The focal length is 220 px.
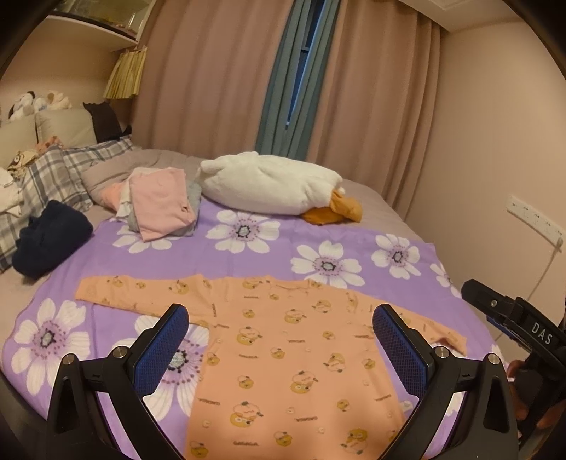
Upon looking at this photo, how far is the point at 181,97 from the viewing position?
1143 mm

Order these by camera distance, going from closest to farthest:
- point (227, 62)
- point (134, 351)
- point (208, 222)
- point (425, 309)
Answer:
point (134, 351) < point (425, 309) < point (208, 222) < point (227, 62)

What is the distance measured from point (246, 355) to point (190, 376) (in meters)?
0.11

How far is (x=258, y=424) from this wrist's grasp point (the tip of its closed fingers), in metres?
0.25

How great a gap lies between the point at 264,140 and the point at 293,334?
4.126ft

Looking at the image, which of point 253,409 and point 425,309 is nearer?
point 253,409

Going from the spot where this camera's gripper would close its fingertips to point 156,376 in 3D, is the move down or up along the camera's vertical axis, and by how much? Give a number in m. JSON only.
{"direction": "down", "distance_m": 0.021}

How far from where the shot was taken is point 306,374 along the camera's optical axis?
327 millimetres

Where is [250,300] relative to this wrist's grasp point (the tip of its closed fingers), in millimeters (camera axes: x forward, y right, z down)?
(342, -69, 97)

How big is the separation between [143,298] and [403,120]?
5.822 ft

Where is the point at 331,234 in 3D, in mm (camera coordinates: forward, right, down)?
(762, 176, -27)

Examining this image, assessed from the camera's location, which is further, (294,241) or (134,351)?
(294,241)

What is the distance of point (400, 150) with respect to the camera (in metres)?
1.35

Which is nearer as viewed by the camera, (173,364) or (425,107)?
(173,364)

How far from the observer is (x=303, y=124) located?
127.6 cm

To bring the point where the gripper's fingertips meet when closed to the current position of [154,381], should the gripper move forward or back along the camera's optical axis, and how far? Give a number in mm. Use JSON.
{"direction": "back", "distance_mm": 66}

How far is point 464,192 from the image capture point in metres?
0.97

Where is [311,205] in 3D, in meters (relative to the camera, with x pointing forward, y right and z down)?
(0.742, 0.103, -0.125)

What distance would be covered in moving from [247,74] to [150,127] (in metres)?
0.78

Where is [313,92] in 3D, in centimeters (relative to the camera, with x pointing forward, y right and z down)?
(117.6, 20.7, -97.0)

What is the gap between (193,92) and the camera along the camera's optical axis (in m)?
1.14

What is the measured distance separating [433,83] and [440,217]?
105.7cm

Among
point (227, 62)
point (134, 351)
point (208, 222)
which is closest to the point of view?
point (134, 351)

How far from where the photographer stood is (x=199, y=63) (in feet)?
3.37

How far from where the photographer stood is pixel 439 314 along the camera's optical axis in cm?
52.6

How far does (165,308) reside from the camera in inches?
15.37

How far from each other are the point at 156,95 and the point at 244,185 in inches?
47.71
